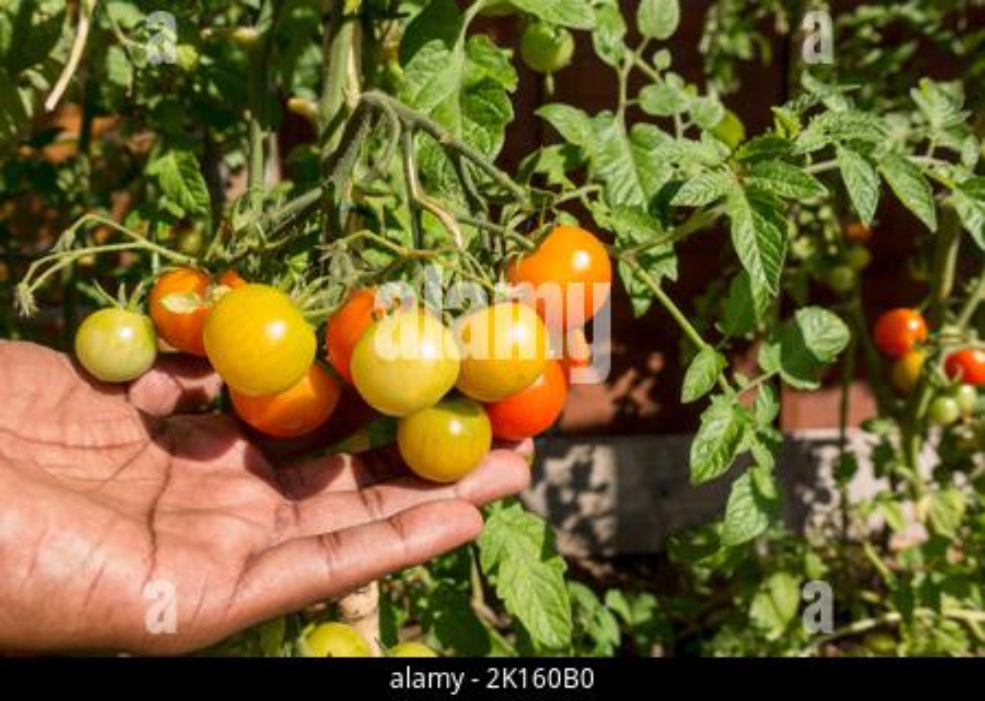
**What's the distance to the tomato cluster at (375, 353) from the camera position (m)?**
Approximately 0.399 m.

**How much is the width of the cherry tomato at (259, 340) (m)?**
Approximately 0.029 m.

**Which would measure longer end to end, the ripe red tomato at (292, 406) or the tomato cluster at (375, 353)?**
The tomato cluster.

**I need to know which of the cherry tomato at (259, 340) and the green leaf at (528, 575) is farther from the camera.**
The green leaf.

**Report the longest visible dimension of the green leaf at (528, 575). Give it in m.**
Approximately 0.048 m.

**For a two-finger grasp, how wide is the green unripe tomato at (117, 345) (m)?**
Approximately 0.024 m.

